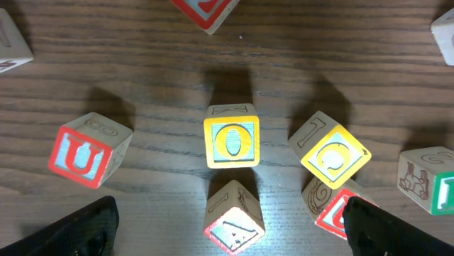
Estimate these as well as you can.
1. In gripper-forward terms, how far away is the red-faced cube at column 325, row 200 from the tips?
0.038m
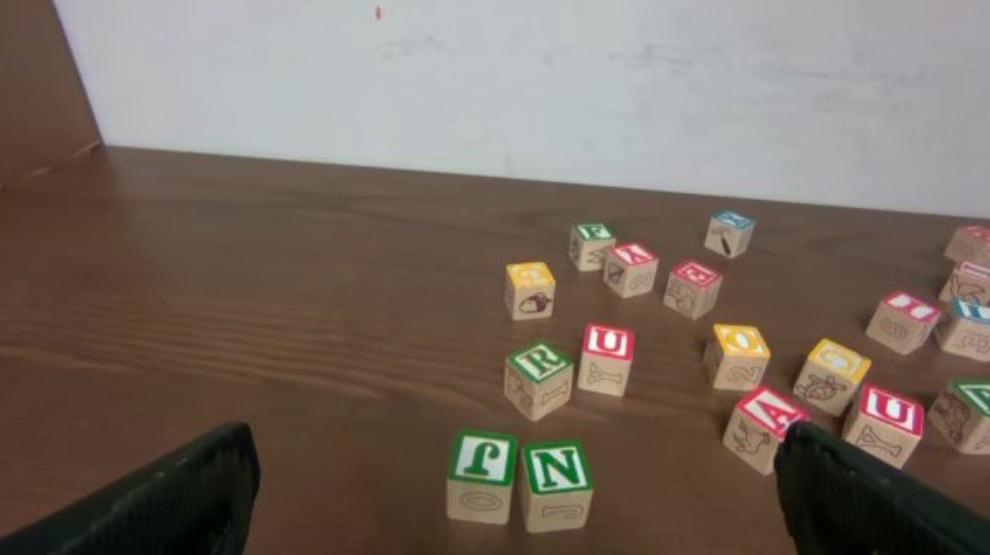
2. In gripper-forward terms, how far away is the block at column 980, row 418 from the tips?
0.159m
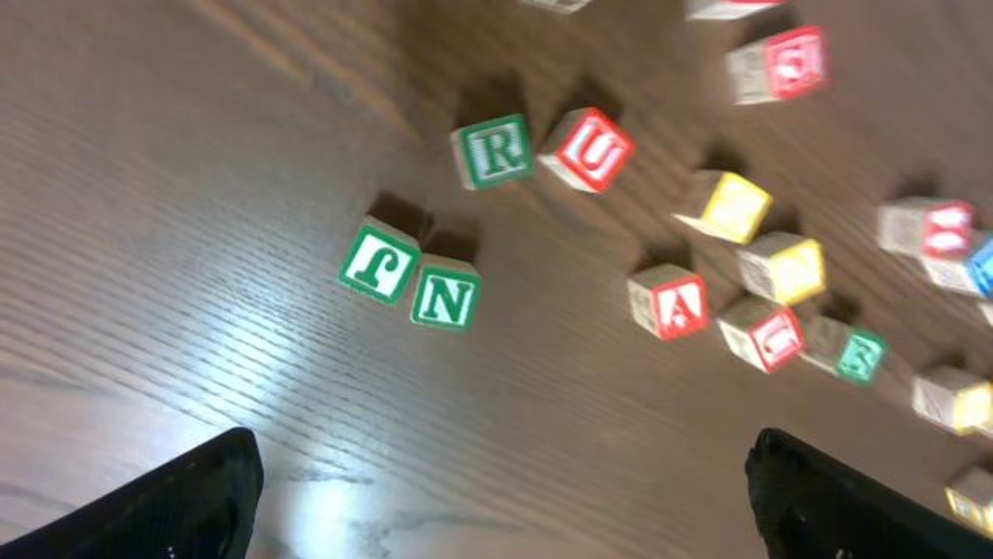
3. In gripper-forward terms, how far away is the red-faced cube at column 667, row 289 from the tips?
0.169m
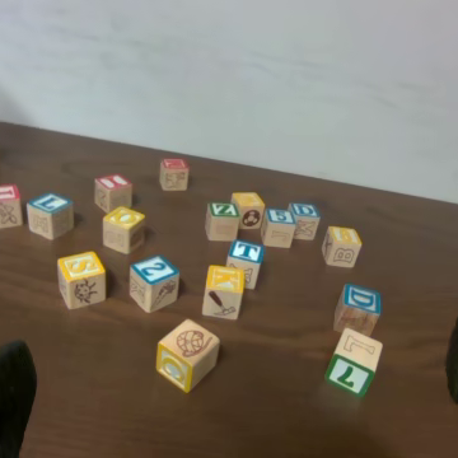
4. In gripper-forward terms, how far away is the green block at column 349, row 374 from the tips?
0.152m
